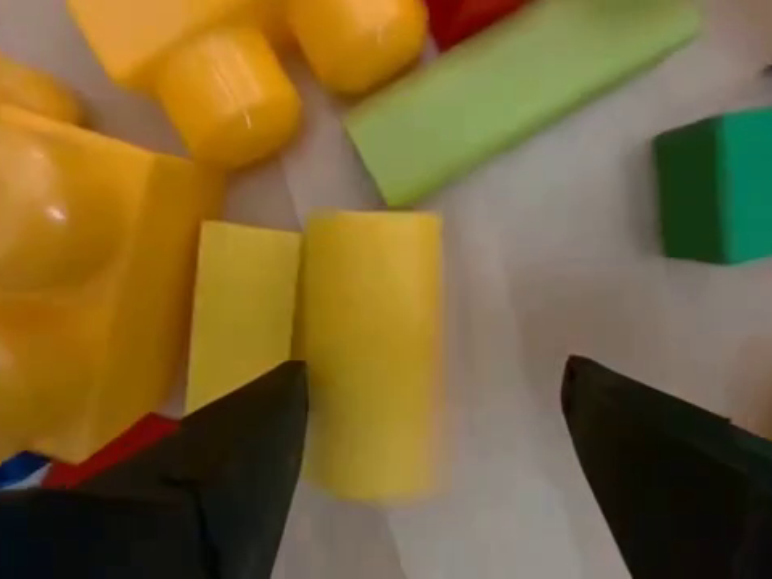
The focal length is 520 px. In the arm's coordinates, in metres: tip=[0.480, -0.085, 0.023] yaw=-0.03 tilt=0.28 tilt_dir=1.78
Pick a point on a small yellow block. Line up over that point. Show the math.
Small yellow block: at (367, 336)
Going straight down, the gripper lands at: (437, 372)
Gap right in the picture ≈ -0.015 m
Gap up in the picture ≈ 0.009 m
Picture right, in the arm's axes = (cos(yaw), sin(yaw)) = (cos(-0.03), sin(-0.03)) = (1.000, -0.030)
Picture up, in the arm's axes = (-sin(yaw), cos(yaw)) = (0.030, 1.000)
Move = gap right × picture right + gap up × picture up = -0.015 × (1.000, -0.030) + 0.009 × (0.030, 1.000) = (-0.015, 0.009) m
New position = tip + move = (0.480, -0.085) + (-0.015, 0.009) = (0.465, -0.076) m
Distance to move = √((-0.015)² + 0.009²) = 0.017 m
Lined up to begin with (within 0.02 m)? 0.017 < 0.02, so yes
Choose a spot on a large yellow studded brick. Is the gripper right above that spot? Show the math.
Large yellow studded brick: at (18, 275)
Going straight down, the gripper lands at: (437, 372)
Gap right in the picture ≈ -0.071 m
Gap up in the picture ≈ 0.023 m
Picture right, in the arm's axes = (cos(yaw), sin(yaw)) = (cos(-0.03), sin(-0.03)) = (1.000, -0.030)
Picture up, in the arm's axes = (-sin(yaw), cos(yaw)) = (0.030, 1.000)
Move = gap right × picture right + gap up × picture up = -0.071 × (1.000, -0.030) + 0.023 × (0.030, 1.000) = (-0.070, 0.025) m
New position = tip + move = (0.480, -0.085) + (-0.070, 0.025) = (0.410, -0.060) m
Distance to move = √((-0.070)² + 0.025²) = 0.074 m
Lined up (within 0.02 m)? 0.074 ≥ 0.02, so no
